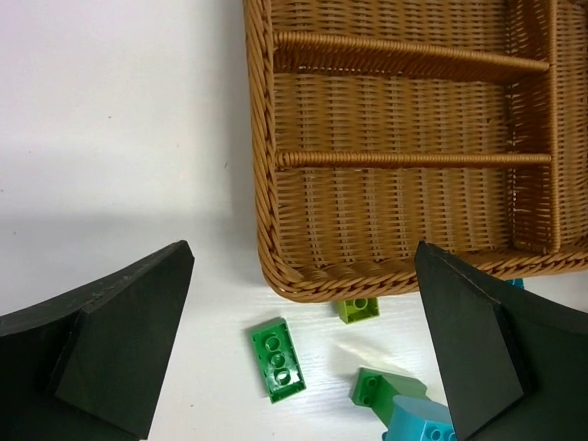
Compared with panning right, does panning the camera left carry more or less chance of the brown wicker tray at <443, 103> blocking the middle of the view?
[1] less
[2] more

1

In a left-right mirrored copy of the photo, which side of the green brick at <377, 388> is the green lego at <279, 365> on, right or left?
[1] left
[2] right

2

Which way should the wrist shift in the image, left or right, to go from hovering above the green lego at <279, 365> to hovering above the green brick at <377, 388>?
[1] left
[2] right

2

